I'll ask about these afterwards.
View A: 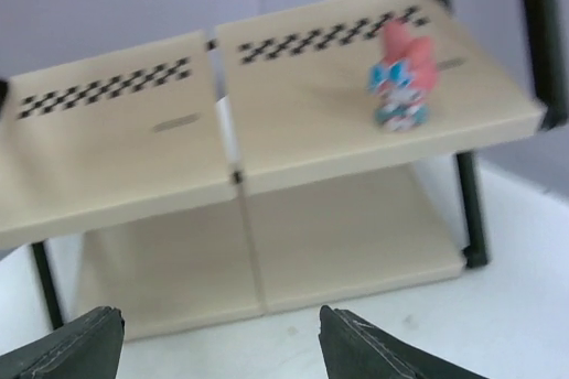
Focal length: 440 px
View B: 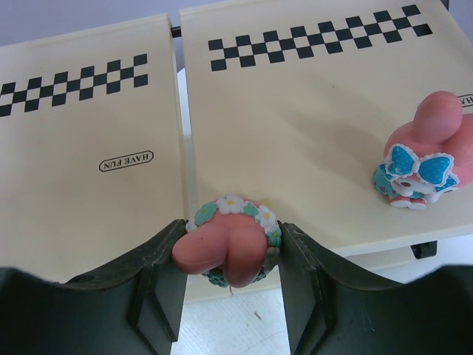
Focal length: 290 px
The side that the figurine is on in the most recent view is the right.
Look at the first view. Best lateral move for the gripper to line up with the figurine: right.
